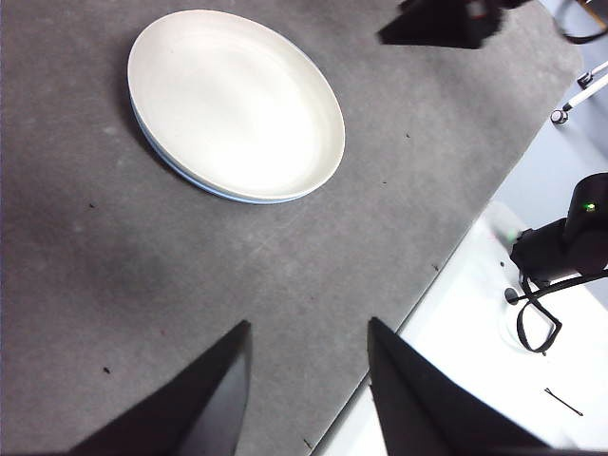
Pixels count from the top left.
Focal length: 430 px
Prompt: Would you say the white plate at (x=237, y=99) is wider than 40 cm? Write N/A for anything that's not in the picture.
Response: No

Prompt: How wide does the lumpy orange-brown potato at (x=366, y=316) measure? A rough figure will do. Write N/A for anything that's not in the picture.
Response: N/A

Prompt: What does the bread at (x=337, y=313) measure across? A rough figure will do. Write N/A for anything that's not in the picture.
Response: N/A

